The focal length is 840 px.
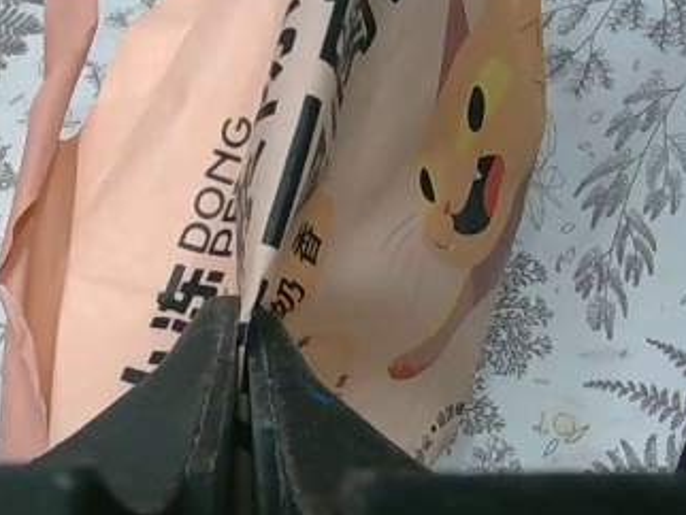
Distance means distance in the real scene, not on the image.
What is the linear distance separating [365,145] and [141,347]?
5.7cm

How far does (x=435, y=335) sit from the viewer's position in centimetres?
21.2

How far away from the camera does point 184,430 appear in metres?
0.089

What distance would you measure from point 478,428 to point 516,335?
1.44 inches

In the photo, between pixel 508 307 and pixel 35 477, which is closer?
pixel 35 477

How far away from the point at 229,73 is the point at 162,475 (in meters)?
0.105

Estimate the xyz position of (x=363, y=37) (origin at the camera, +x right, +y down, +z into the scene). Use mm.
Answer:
(3, -40, 152)

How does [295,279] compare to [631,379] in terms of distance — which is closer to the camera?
[295,279]

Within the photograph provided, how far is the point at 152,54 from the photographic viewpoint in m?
0.177

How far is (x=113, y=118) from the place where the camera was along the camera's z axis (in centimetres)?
17.3

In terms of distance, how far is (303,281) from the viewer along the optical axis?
151 mm

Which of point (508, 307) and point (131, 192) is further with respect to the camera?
point (508, 307)

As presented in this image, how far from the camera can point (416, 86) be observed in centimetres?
17.4

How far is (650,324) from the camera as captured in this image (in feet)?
1.019

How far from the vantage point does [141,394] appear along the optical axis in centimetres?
9.8

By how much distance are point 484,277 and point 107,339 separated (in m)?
0.114

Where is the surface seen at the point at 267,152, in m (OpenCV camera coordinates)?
(-0.012, -0.017, 0.133)

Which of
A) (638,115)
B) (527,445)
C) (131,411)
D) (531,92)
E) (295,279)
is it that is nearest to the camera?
(131,411)

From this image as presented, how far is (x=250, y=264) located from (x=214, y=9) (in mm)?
68

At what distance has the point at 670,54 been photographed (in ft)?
1.125

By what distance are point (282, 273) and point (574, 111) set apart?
0.227 metres

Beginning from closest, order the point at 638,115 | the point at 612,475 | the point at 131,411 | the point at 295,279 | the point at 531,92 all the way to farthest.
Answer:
the point at 612,475, the point at 131,411, the point at 295,279, the point at 531,92, the point at 638,115

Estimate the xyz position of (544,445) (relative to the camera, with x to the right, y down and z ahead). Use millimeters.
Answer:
(68, 64, 298)
